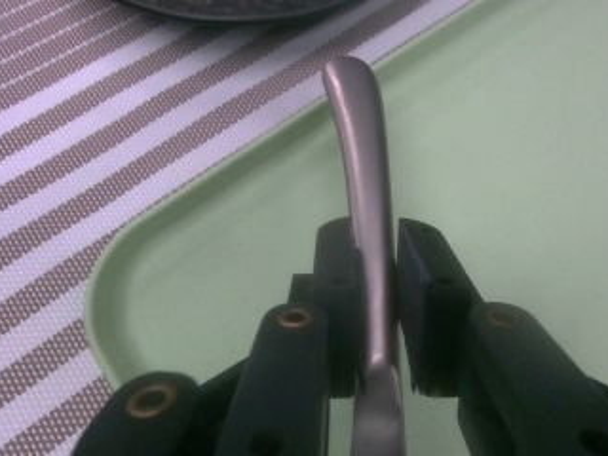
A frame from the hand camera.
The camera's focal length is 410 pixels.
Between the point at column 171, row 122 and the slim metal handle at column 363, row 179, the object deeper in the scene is the point at column 171, row 122.
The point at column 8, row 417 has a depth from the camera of 14.3 cm.
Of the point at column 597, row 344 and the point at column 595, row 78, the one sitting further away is the point at column 595, row 78.
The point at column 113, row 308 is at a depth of 14.8 cm.
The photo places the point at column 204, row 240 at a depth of 15.7 cm.
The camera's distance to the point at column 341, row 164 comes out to 16.6 cm.
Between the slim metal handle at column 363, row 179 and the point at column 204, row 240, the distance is 7.7 cm.
